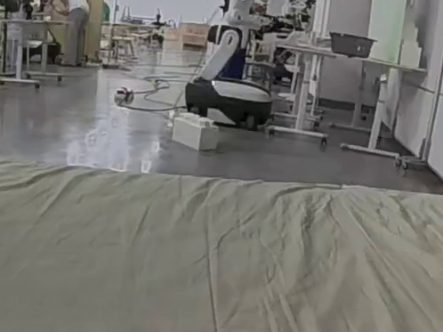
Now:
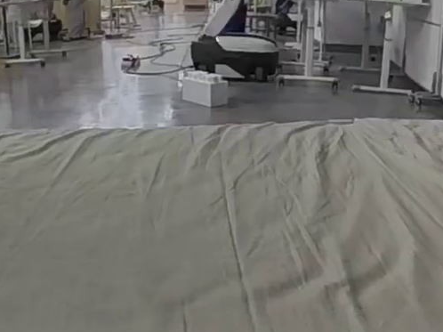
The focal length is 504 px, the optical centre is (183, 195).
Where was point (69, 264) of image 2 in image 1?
[47, 311]
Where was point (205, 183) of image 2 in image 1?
[189, 239]
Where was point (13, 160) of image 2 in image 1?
[0, 190]
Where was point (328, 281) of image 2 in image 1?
out of view
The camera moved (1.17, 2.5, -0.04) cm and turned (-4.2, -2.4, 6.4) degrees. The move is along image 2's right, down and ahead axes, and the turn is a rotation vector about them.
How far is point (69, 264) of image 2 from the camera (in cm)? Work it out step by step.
In image 1: (47, 311)
Lens distortion: too large to triangulate
Estimated depth: about 53.3 cm
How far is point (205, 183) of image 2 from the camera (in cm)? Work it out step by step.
In image 1: (189, 239)
Lens distortion: small
Without the rotation = (189, 239) rotated by (4.2, 2.4, -6.4) degrees = (213, 200)
Shift in y = 200 - 183 = 17 px
Pixels from centre = 200 - 195 = 5 px
Depth = (focal length * move down - pixels from centre * move ahead) / shift = (504 * 2.5 - 5 * (-0.04)) / 17 = (1260 - (-0.2)) / 17 = 1260.2 / 17 = 74.1 cm
